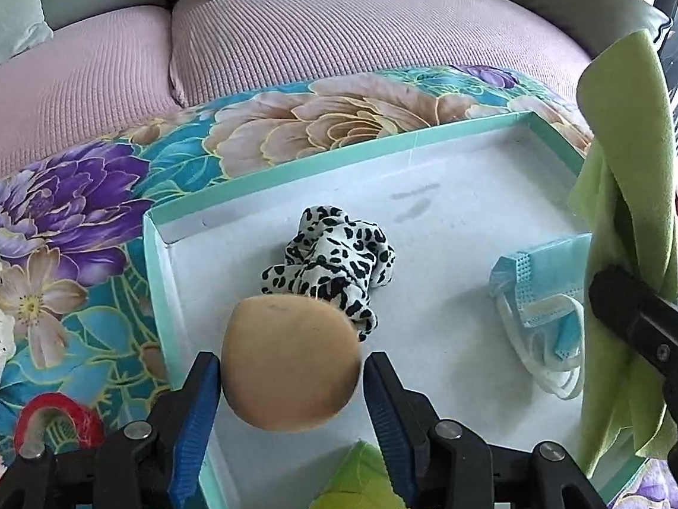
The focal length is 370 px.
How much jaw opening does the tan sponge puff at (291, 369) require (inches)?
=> About 1.8 inches across.
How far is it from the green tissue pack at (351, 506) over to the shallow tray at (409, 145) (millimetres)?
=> About 198 millimetres apart.
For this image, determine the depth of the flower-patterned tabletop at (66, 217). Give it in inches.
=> Its depth is about 8.8 inches.
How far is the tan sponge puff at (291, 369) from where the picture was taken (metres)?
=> Around 0.109 metres.
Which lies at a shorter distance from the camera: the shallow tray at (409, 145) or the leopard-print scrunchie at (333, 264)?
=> The leopard-print scrunchie, I think.
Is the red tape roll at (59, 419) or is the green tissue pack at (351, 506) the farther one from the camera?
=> The red tape roll is farther.
